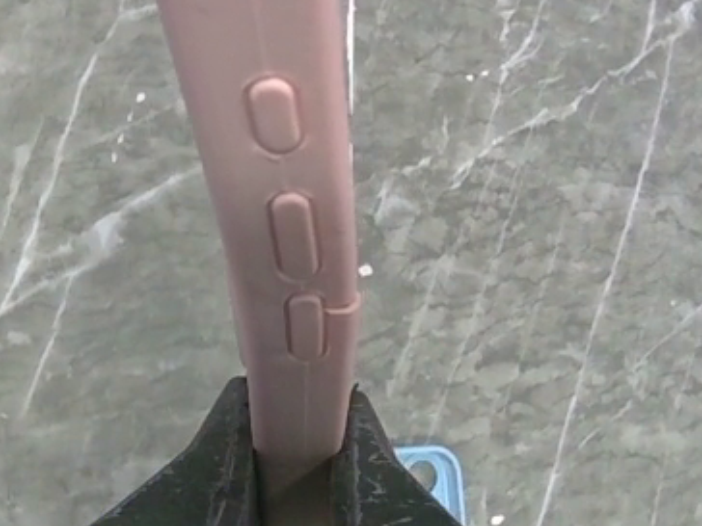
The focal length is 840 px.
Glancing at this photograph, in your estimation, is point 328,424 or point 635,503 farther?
point 635,503

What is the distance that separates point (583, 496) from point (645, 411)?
6.4 cm

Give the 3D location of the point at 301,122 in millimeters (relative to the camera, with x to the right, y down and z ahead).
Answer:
(-4, -13, 76)

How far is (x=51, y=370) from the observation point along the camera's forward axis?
329 mm

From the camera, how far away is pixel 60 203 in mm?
339

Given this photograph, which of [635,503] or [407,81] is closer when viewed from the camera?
[407,81]

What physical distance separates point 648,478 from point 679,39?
0.872 feet

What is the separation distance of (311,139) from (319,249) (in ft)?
0.045

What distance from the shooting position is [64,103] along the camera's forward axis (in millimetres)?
345

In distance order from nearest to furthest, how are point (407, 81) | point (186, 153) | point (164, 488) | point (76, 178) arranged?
point (164, 488) < point (76, 178) < point (186, 153) < point (407, 81)

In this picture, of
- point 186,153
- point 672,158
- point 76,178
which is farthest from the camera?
point 672,158

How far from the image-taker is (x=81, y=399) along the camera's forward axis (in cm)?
33.2

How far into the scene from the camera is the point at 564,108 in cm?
46.7

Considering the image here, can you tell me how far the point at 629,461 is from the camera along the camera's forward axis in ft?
1.496

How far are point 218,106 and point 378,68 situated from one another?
35.2 cm

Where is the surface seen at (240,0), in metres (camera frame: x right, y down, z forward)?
(-0.009, -0.021, 0.068)

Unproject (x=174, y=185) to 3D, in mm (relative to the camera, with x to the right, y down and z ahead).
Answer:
(-76, -33, 362)

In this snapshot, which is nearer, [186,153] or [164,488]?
[164,488]

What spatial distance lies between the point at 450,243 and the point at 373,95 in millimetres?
83

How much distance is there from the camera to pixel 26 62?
34.1 centimetres

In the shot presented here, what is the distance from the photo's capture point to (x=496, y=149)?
443 mm

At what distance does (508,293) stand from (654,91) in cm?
16.8

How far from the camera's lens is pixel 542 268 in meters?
0.445
